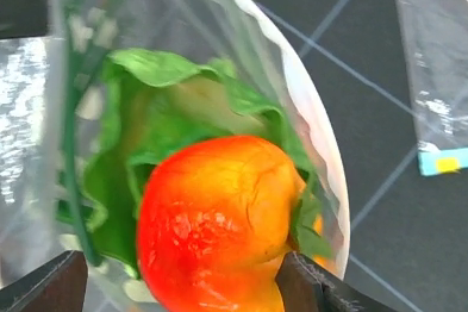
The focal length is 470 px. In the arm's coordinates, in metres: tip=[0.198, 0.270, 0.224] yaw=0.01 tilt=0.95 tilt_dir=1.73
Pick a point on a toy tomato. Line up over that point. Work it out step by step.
Toy tomato: pixel (218, 204)
Where the gripper would land: (182, 262)
Gap right in the image ≈ 0.012 m
Gap up in the image ≈ 0.019 m
Image right, in the arm's axes = (cos(yaw), sin(yaw)) = (cos(0.01), sin(0.01)) = (1.000, 0.010)
Image up, in the arm's axes = (-sin(yaw), cos(yaw)) = (-0.010, 1.000)
Move = gap right × image right + gap up × image up = 0.012 × (1.000, 0.010) + 0.019 × (-0.010, 1.000) = (0.012, 0.019) m
New position = tip + move = (0.198, 0.270) + (0.012, 0.019) = (0.210, 0.289) m
Length of the move = √(0.012² + 0.019²) = 0.022 m
Lined up to begin with (within 0.02 m)? 0.022 ≥ 0.02, so no
